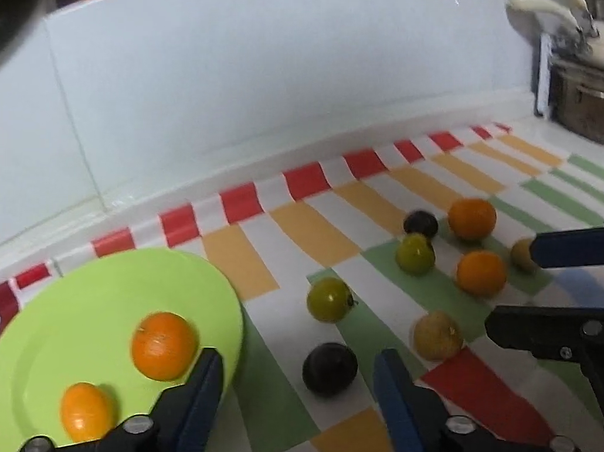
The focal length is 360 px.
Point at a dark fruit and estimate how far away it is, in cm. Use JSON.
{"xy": [330, 367], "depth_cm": 17.6}
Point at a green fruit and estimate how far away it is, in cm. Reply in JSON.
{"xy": [330, 299], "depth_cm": 21.5}
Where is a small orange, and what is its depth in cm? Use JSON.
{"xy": [163, 343], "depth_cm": 18.3}
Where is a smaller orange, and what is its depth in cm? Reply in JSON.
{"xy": [473, 217], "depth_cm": 25.1}
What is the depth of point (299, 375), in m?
0.197
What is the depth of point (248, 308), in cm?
24.6
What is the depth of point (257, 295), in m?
0.254
